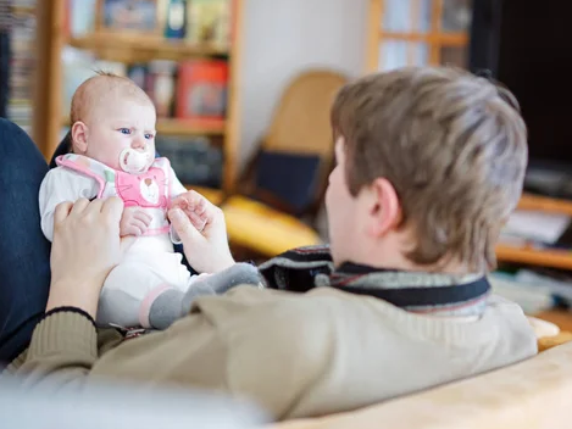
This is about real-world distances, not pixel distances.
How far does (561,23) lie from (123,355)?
3.31m

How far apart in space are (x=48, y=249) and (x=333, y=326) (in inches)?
22.3

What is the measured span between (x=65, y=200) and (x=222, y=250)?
0.77 ft

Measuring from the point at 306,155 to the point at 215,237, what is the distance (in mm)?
3240

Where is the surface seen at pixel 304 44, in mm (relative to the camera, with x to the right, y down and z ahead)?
(93, -863, 5062)

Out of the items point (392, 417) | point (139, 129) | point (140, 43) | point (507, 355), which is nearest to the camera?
point (392, 417)

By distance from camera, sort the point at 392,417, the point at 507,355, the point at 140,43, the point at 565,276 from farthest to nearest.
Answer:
the point at 140,43
the point at 565,276
the point at 507,355
the point at 392,417

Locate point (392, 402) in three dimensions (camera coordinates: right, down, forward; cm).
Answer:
(9, 16, 85)

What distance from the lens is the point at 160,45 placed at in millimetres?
4751

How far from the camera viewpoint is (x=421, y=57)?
14.7 feet

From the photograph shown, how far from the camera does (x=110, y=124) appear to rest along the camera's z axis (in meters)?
1.39

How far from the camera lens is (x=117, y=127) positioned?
1390mm

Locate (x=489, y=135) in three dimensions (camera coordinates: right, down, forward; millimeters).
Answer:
(193, -75, 950)

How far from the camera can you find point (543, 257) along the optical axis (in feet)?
12.4

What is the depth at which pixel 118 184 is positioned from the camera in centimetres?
138

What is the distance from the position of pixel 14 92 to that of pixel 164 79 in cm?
70

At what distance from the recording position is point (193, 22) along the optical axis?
483 cm

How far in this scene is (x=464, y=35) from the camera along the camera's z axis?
4320mm

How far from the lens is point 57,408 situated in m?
0.69

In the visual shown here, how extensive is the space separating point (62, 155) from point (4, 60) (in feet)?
9.17

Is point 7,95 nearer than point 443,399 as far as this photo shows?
No

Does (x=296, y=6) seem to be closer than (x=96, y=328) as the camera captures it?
No

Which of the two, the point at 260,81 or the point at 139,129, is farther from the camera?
the point at 260,81
